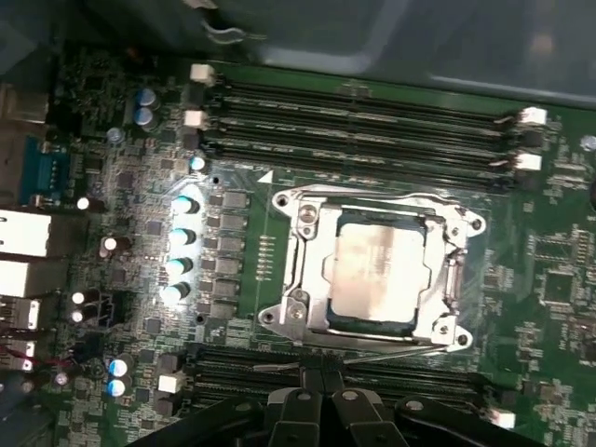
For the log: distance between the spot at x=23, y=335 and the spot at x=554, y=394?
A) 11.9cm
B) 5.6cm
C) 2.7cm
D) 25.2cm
D
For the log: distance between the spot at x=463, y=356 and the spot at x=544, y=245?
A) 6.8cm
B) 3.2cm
A
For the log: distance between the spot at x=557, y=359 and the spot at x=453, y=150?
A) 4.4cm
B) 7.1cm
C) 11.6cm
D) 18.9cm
C
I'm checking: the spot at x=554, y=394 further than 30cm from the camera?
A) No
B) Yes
A
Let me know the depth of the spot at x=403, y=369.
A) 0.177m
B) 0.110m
A
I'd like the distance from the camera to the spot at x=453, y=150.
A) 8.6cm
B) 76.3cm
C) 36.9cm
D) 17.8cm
D
